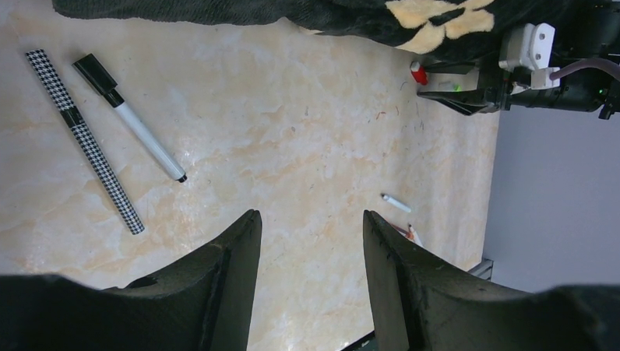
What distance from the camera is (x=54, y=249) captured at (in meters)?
0.22

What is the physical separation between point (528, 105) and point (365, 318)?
35.7 centimetres

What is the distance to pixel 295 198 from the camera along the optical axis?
355 millimetres

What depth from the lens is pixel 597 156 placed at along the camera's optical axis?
0.70 m

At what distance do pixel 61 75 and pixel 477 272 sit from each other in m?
0.86

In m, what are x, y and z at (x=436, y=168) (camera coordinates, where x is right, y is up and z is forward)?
(0.216, 0.012, 0.573)

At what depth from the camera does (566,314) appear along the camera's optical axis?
3.5 centimetres

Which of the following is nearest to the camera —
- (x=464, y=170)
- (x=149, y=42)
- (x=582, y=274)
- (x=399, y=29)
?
(x=149, y=42)

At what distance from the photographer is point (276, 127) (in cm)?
32.5

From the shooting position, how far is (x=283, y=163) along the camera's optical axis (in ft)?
1.11

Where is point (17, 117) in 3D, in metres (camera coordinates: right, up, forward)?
(-0.171, 0.034, 0.194)

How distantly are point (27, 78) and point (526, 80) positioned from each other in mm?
412

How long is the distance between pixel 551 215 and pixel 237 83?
2.611 feet

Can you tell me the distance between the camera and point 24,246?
0.671ft

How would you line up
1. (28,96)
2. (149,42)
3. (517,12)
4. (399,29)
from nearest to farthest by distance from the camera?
(28,96) < (149,42) < (399,29) < (517,12)

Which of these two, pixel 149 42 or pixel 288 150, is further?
pixel 288 150

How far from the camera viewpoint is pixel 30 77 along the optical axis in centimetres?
19.6

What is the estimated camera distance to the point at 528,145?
789mm

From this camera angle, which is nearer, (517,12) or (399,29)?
(399,29)

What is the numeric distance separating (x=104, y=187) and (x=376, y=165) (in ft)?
1.04

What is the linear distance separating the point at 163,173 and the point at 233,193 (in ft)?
0.21

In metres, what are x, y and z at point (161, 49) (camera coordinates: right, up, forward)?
(-0.108, 0.092, 0.243)

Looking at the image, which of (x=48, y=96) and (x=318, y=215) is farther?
(x=318, y=215)
